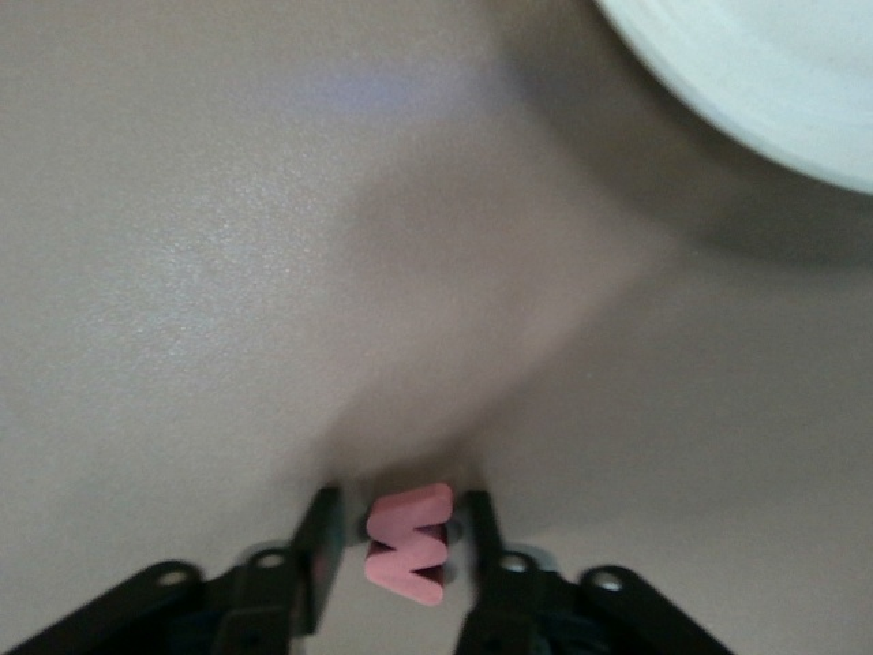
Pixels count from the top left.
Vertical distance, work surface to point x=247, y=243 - 0 centimetres
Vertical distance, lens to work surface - 14 centimetres
